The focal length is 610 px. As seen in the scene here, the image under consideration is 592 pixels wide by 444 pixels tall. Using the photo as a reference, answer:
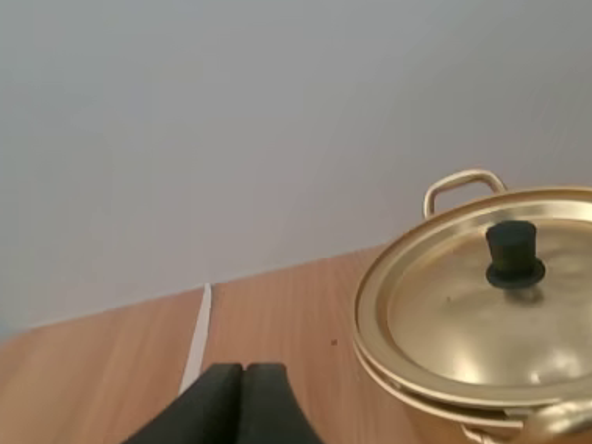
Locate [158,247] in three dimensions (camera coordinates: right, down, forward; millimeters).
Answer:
(-117, 23, 522)

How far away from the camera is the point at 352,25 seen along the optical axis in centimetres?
43.7

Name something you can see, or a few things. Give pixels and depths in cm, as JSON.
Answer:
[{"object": "lid", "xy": [555, 293], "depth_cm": 27.2}, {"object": "pot", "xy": [538, 430], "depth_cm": 20.6}]

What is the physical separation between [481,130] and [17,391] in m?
0.414

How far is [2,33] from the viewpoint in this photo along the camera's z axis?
444mm

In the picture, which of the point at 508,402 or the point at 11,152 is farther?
the point at 11,152

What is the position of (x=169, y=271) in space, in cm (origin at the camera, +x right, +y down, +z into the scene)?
(-11.0, 4.4, 53.3)

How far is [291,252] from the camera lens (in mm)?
522

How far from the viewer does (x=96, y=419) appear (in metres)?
0.413

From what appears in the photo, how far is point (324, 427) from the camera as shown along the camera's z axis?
0.345m

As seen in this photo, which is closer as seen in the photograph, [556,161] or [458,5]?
[458,5]

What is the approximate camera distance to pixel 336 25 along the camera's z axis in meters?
0.437

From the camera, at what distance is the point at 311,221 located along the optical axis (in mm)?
508

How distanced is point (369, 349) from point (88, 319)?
13.66 inches

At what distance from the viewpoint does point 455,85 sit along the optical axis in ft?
1.490

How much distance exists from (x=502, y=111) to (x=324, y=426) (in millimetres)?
272

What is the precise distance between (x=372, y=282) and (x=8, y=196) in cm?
32.9
